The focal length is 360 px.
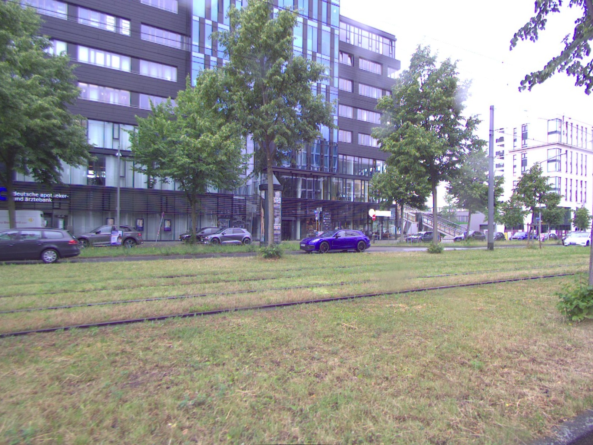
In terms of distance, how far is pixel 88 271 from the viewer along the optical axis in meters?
10.8

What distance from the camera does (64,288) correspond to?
7.74 metres

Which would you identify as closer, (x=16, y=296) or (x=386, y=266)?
(x=16, y=296)

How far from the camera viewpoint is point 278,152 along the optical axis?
1504 cm

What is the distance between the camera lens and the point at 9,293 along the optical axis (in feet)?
23.3

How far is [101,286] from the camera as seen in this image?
8016 millimetres

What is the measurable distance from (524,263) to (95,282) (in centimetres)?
1401

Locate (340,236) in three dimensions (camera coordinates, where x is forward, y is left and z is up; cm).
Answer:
(2319, -280, -85)

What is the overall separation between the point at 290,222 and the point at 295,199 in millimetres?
2827

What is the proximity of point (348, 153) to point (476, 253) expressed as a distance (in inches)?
1267

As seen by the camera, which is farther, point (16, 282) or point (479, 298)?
point (16, 282)

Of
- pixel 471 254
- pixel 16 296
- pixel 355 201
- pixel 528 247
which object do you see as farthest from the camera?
pixel 355 201

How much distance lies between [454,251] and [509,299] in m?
13.3

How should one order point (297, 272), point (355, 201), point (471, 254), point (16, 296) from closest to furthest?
1. point (16, 296)
2. point (297, 272)
3. point (471, 254)
4. point (355, 201)

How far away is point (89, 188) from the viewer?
110 feet

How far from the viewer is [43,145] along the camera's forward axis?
1970cm

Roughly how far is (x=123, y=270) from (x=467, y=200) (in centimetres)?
3817

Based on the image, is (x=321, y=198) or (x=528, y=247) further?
(x=321, y=198)

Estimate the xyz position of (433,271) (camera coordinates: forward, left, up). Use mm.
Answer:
(10932, -4122, -1419)

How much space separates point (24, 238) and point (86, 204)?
20.2m

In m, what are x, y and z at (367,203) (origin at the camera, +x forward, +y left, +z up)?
(50.36, -9.74, 2.60)

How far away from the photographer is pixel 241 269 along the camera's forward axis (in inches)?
446

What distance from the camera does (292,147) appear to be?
48.3 feet
